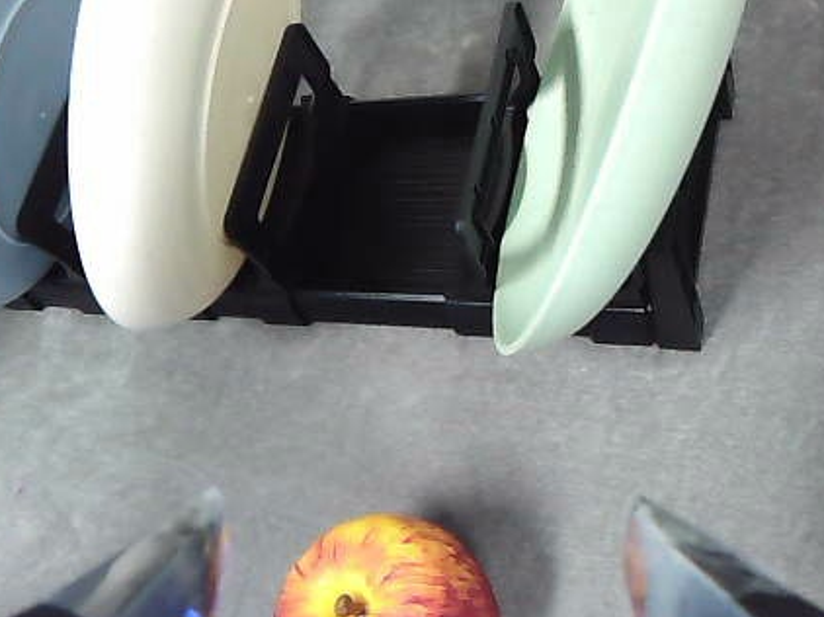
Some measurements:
Question: Where's the green plate near (627,104) relative to the claw, left or right? Reply in plain English.
Answer: The green plate near (627,104)? right.

Question: How much does the wrist need to advance for the fingertips to be even with the green plate near (627,104)? Reply in plain English.
Answer: The green plate near (627,104): 10.1 centimetres.

